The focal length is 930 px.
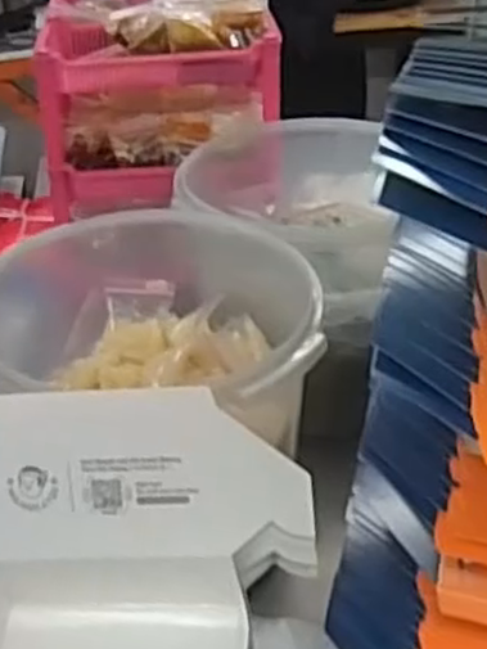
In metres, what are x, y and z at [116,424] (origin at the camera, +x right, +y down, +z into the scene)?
(-0.089, 0.069, 0.650)

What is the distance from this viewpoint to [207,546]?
0.665m

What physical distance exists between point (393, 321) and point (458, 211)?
0.428ft

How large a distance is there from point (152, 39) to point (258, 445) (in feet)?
2.084

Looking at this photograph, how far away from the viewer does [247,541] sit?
66.1 centimetres

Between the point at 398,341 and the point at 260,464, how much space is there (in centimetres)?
13.7

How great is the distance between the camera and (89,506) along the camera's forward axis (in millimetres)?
662

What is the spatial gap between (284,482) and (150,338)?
28.8 cm

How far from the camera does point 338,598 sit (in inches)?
28.12

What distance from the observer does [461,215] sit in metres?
0.467

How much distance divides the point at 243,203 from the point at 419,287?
53.0cm

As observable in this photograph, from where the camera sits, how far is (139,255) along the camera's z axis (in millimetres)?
1258

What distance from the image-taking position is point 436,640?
65.7cm

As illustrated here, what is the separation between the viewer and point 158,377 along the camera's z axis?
2.715 feet

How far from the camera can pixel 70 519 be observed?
26.26 inches

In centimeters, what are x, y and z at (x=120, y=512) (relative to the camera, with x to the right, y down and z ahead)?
(-8.8, 13.1, 66.3)

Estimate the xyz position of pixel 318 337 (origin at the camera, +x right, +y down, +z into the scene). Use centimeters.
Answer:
(5.5, 0.9, 72.2)

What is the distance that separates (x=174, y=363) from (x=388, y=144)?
1.251 feet
